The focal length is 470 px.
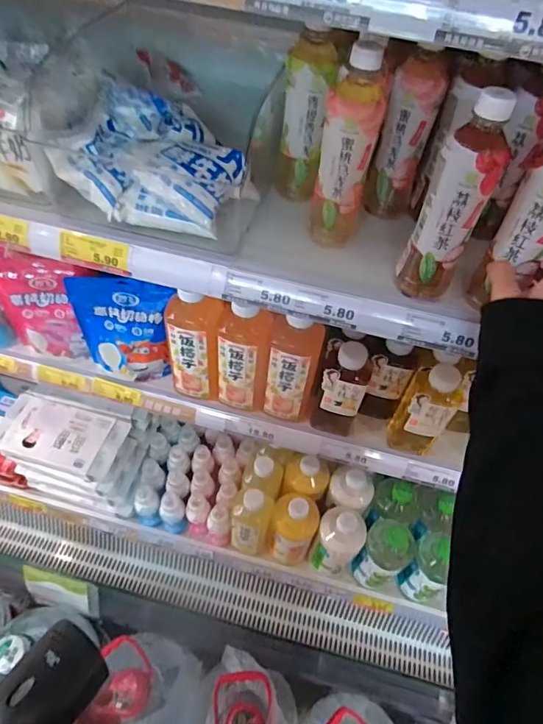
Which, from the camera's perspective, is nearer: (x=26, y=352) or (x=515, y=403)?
(x=515, y=403)

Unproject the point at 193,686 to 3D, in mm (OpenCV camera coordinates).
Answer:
(-164, 688, 992)

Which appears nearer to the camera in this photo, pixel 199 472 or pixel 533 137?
pixel 533 137

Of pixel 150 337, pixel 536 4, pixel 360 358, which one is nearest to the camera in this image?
pixel 536 4

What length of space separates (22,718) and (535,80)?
73.0 centimetres

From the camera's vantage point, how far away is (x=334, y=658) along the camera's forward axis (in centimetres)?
108.0

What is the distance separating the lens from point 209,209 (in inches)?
21.02

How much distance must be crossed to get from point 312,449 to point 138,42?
74.0cm

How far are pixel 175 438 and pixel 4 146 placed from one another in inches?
28.46

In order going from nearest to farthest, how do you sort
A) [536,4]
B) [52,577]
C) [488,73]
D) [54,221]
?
[536,4], [488,73], [54,221], [52,577]

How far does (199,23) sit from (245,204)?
43.4 cm

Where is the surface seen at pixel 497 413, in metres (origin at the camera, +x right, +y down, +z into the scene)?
(0.215, 0.049, 0.447)

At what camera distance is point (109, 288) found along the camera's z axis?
72.4 cm

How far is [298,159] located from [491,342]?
33.2 cm

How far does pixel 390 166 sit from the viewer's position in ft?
1.910

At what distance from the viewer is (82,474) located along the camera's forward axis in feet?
3.056

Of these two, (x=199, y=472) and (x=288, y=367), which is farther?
(x=199, y=472)

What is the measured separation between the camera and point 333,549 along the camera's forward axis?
933 millimetres

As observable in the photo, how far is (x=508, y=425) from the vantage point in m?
0.434

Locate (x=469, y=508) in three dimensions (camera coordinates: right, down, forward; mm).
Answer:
(185, 136, 437)

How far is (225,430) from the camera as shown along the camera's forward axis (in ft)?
2.722

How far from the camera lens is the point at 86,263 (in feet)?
1.954

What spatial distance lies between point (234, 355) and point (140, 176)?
0.279 meters
